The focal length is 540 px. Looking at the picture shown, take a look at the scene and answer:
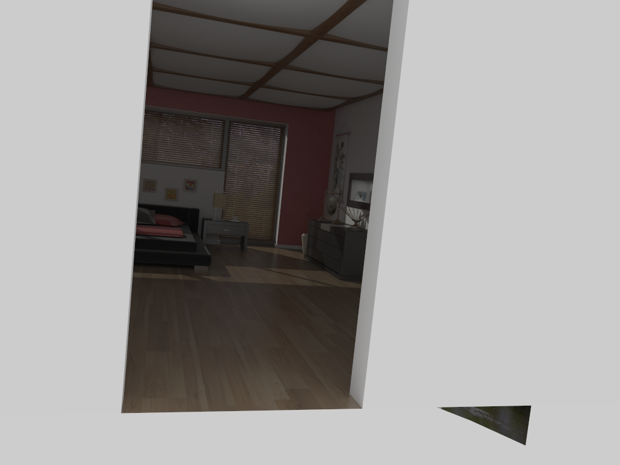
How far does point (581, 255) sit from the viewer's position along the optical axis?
10.1ft

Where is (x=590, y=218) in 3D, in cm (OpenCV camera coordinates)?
(160, -8, 307)

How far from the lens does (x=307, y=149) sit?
9.14 meters

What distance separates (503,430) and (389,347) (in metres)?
12.2

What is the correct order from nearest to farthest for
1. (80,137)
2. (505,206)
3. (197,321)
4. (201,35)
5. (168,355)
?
(80,137)
(505,206)
(168,355)
(197,321)
(201,35)

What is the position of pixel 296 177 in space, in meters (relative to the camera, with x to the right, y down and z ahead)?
(-0.22, -0.94, 9.14)

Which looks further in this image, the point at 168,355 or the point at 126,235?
the point at 168,355

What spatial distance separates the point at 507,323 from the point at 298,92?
5.15m

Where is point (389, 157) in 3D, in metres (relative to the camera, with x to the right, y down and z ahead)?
(0.40, -0.38, 2.72)

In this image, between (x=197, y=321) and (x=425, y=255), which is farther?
(x=197, y=321)

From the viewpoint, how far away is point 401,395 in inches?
113

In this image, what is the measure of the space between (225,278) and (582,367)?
3.83 meters

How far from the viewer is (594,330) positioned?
3170mm

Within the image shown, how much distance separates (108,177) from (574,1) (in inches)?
101

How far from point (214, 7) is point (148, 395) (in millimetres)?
2722

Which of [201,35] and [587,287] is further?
[201,35]

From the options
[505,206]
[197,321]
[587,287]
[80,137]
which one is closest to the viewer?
[80,137]

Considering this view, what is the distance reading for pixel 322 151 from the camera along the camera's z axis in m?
9.21

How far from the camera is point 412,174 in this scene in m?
2.74

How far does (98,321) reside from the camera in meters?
2.41

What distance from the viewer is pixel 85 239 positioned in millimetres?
2361

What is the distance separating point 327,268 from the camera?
714 centimetres

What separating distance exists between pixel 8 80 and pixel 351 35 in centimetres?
283
